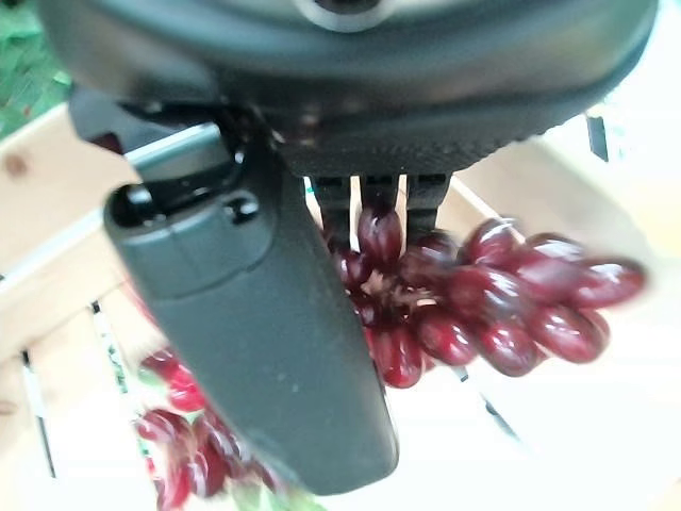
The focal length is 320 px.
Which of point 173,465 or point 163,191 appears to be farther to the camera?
point 173,465

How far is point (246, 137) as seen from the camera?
0.171 ft

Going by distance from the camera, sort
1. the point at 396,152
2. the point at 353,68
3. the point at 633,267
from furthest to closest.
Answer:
the point at 633,267
the point at 396,152
the point at 353,68

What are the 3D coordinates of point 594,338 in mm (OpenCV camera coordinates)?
(77, 22, 95)

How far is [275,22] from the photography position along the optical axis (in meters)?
0.040

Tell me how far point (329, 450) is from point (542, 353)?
0.238 ft

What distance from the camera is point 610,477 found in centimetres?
13.8

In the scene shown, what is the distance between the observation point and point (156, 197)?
51 mm

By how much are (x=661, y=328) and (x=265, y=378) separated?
126mm

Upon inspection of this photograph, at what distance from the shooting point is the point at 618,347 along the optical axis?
5.05 inches

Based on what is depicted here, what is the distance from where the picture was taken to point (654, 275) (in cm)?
8.8

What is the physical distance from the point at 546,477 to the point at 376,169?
16.6 centimetres

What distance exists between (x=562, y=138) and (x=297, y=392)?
0.314 ft

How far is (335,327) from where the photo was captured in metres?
0.067

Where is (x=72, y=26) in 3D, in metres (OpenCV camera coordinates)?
(-0.034, -0.031, 0.040)

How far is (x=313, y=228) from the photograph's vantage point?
0.063 metres

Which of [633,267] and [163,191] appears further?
[633,267]

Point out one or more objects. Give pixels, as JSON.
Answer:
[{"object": "red grapes", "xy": [479, 309]}]
